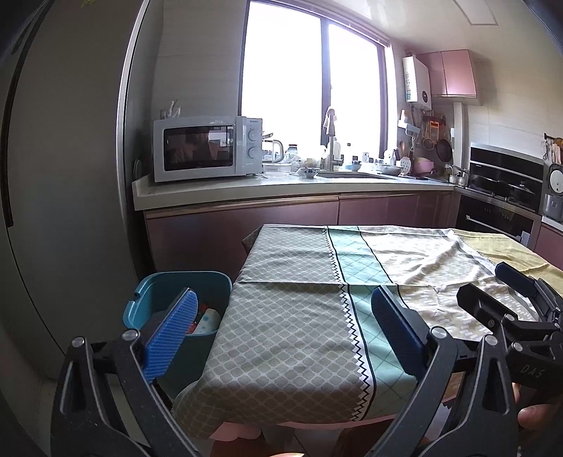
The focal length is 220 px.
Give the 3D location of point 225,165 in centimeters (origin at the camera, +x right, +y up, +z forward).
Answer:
(-23.5, 24.6, 81.5)

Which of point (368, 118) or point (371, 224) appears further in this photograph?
point (368, 118)

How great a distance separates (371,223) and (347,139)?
76.6cm

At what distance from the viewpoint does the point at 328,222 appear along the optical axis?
87.7 centimetres

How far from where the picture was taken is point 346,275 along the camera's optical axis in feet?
1.156

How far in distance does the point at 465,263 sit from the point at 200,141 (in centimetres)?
93.3

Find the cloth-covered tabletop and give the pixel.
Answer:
[299,334]

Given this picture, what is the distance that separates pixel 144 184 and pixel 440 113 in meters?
2.783

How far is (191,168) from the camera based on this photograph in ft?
2.528

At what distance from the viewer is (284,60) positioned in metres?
1.219

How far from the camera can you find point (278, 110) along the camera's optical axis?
4.377 ft

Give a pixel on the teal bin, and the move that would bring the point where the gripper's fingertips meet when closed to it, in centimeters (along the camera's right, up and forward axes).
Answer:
(165, 288), offset (-26.1, -10.1, 28.2)

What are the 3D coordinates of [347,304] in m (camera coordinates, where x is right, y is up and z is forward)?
(0.087, -0.107, 0.279)

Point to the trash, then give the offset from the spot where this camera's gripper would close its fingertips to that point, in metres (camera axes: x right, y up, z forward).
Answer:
(206, 318), offset (-0.154, -0.146, 0.251)

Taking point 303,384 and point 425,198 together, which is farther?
point 425,198

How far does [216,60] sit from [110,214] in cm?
105.8

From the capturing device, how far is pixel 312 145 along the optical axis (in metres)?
1.333

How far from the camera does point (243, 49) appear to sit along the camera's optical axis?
1.039 m

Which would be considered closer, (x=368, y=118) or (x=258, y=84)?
(x=258, y=84)

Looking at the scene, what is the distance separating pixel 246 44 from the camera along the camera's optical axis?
1.075m
